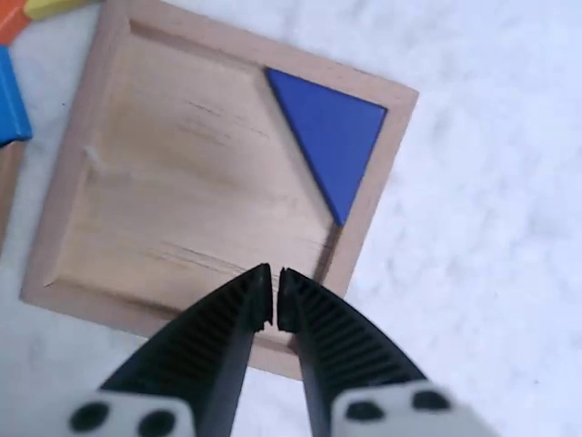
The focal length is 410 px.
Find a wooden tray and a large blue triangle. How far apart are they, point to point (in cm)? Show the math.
Wooden tray: pixel (183, 186), depth ≈ 15.9 cm
Large blue triangle: pixel (336, 125), depth ≈ 15.3 cm
Offset across the image ≈ 6.3 cm
Depth offset = 15.9 - 15.3 = 0.6 cm
Total distance = √(offset across the image² + depth offset²) = √(6.3² + 0.6²) = 6.3 cm
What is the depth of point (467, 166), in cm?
16.1
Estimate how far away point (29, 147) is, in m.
0.158
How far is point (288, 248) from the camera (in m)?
0.162
